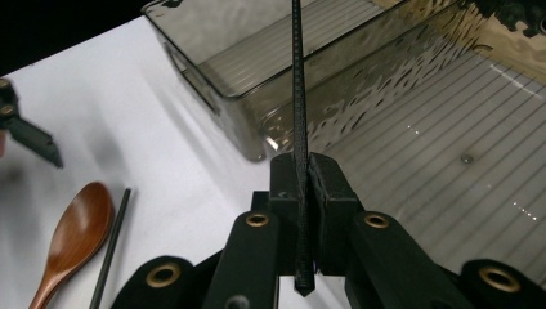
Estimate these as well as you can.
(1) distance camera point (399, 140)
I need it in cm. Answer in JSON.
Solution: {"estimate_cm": 22.5}
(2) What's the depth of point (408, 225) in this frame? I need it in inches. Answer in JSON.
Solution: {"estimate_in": 7.4}
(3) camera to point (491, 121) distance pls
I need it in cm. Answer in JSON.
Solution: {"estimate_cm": 22.5}
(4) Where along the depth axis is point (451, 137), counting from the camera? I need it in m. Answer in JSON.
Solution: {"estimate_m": 0.221}
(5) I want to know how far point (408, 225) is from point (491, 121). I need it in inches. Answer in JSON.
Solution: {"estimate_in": 4.7}
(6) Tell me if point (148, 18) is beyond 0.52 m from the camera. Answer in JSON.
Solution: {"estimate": false}
